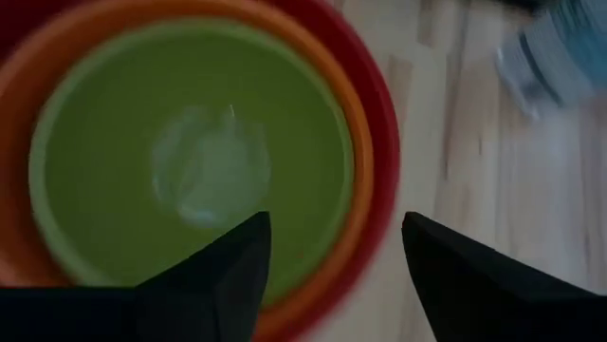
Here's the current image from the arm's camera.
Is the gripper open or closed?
The gripper is open.

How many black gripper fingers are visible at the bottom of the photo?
Two black gripper fingers are visible.

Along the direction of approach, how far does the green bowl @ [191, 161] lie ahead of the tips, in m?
0.126 m

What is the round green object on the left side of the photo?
The round green object is a bowl.

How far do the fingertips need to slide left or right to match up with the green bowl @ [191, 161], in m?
left 0.098 m

